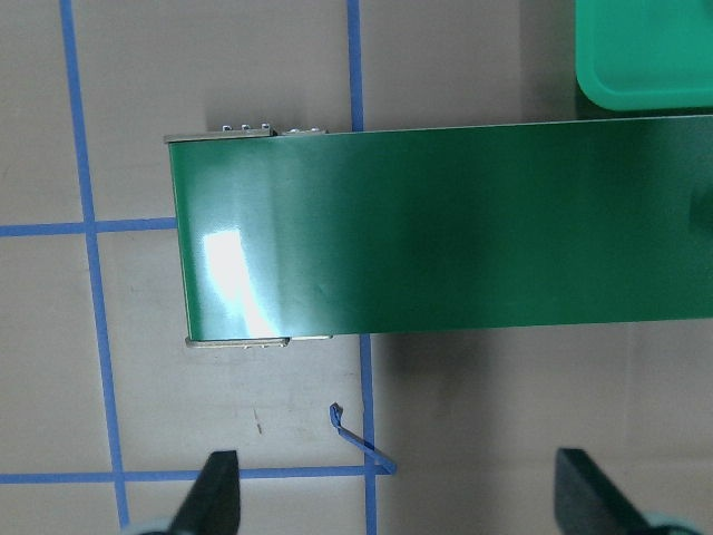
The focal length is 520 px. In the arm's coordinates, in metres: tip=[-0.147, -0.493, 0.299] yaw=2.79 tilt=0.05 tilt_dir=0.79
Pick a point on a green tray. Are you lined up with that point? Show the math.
Green tray: pixel (644, 50)
Spot straight below the gripper: (381, 300)
Error right in the image ~ 0.221 m
Error up in the image ~ 0.195 m
Image right, in the arm's axes = (cos(yaw), sin(yaw)) = (cos(2.79), sin(2.79)) = (-0.939, 0.344)
Image up, in the arm's axes = (-sin(yaw), cos(yaw)) = (-0.344, -0.939)
Move = error right * image right + error up * image up = 0.221 * (-0.939, 0.344) + 0.195 * (-0.344, -0.939) = (-0.275, -0.107) m
Goal = tip + move = (-0.147, -0.493) + (-0.275, -0.107) = (-0.422, -0.600) m
Length of the move = sqrt((-0.275)**2 + (-0.107)**2) = 0.295 m
Lined up (within 0.02 m)? 0.295 >= 0.02, so no
